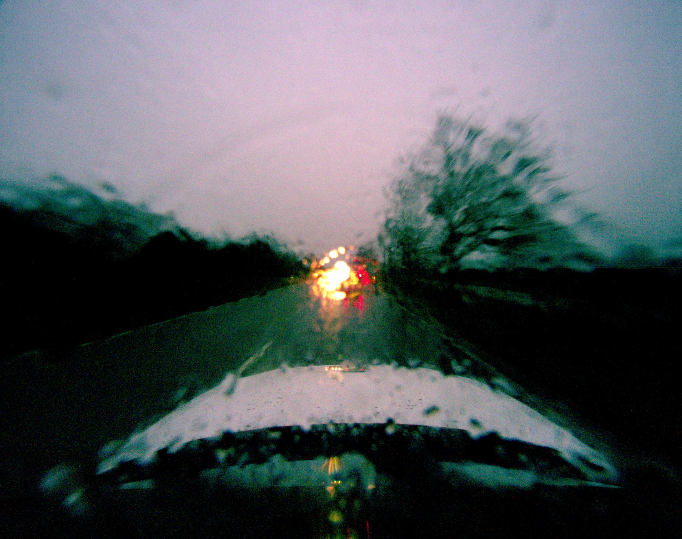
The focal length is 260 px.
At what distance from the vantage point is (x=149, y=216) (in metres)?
14.0

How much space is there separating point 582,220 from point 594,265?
4565 mm

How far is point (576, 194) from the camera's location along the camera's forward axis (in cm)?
1062

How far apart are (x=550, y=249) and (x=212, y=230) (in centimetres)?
2112

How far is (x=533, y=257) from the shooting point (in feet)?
32.2

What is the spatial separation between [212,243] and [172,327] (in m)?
15.0

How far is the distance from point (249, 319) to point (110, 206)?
32.1 feet

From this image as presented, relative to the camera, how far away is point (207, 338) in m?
5.79

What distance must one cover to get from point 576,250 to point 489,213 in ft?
12.8

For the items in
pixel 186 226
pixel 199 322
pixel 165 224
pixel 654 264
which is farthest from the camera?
pixel 186 226

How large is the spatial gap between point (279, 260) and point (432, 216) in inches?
1056

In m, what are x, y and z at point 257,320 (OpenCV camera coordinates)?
(-2.70, 1.59, 7.82)

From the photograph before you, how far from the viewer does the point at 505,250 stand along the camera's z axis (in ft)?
34.7

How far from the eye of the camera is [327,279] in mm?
50414

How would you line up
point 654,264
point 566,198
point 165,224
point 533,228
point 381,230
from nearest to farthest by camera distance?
point 654,264 < point 533,228 < point 566,198 < point 165,224 < point 381,230

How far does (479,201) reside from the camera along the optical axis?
1093cm

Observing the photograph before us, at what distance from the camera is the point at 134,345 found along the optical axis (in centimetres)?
528

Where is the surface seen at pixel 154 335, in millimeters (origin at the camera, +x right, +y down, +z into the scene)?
(-4549, 1581, 6059)

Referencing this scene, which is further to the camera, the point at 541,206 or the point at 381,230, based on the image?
the point at 381,230

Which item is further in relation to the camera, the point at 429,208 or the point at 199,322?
the point at 429,208

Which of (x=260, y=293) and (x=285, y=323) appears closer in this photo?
(x=285, y=323)

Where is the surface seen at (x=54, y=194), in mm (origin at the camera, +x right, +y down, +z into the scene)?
(-12844, -3208, 11253)

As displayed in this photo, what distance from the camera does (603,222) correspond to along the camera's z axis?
9320 mm
